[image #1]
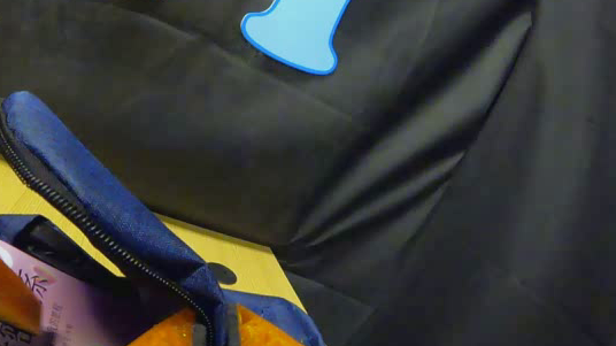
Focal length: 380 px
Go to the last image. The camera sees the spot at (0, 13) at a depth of 31.5 cm.
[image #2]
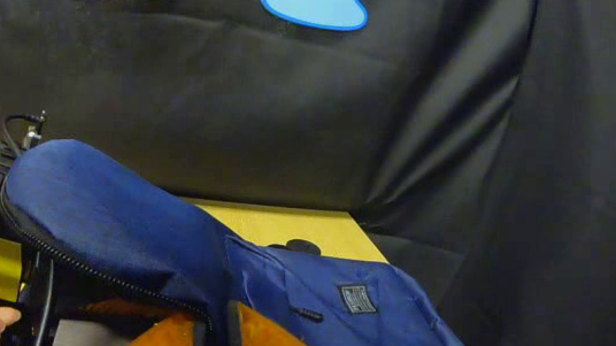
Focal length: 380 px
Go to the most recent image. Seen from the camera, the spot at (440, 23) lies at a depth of 56.7 cm.
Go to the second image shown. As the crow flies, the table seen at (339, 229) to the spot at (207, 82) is 35.2 cm.
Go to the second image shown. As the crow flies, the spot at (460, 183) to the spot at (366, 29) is 41.5 cm.
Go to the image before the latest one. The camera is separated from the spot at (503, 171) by 72.3 cm.
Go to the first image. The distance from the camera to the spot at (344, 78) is 58.0 cm.
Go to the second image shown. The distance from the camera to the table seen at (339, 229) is 63.3 cm.
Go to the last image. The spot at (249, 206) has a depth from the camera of 62.8 cm.
